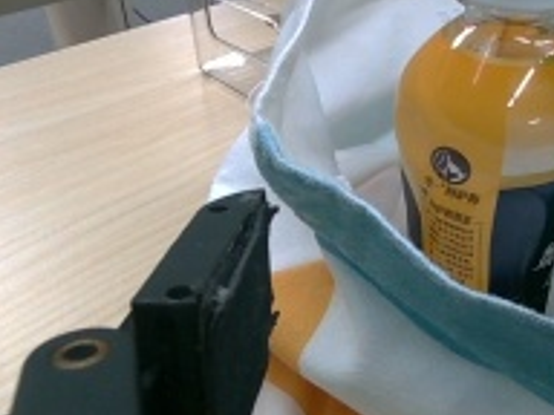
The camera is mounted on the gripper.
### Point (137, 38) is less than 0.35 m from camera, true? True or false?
false

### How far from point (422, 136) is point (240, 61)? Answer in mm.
335 mm

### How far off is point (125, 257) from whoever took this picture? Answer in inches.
12 in

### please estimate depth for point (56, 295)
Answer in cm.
30 cm

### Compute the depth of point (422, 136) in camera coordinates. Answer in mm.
164 mm

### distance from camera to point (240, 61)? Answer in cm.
48 cm

